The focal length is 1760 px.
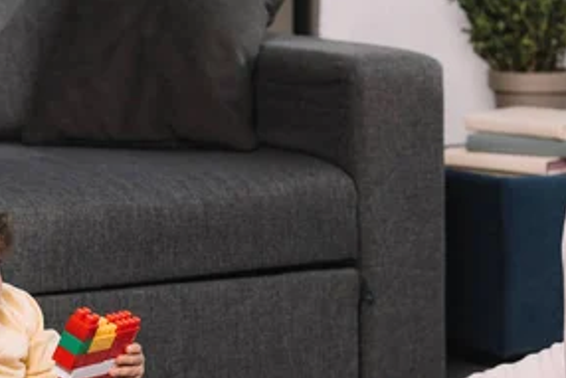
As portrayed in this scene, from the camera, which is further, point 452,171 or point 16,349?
point 452,171

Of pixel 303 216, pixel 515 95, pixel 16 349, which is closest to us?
pixel 16 349

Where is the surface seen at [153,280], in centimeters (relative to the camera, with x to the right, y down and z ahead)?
(-21, 15, 279)

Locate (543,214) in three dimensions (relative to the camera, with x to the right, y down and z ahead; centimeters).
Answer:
(49, 5, 337)

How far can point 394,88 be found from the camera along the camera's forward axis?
303 centimetres

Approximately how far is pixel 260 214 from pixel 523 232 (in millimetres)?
678

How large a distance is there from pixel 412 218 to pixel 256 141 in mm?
332

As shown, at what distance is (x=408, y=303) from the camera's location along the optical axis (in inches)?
122

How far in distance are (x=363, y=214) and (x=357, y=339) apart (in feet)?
0.72

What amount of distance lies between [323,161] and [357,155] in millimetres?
74

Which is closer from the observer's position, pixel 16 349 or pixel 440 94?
pixel 16 349

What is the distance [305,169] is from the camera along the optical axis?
2.99m

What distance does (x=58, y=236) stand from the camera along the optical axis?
2.68 meters

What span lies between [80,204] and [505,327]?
1000 millimetres

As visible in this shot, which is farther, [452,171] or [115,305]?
[452,171]

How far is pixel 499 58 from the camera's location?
14.1ft

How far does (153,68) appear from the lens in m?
3.19

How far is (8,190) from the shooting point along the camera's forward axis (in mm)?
2708

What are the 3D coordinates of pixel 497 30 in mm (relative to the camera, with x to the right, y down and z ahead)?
(511, -377, 4241)

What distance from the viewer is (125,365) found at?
237cm

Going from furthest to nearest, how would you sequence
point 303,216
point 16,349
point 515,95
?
point 515,95, point 303,216, point 16,349

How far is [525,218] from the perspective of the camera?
11.0 feet

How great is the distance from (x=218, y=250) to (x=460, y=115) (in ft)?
5.59
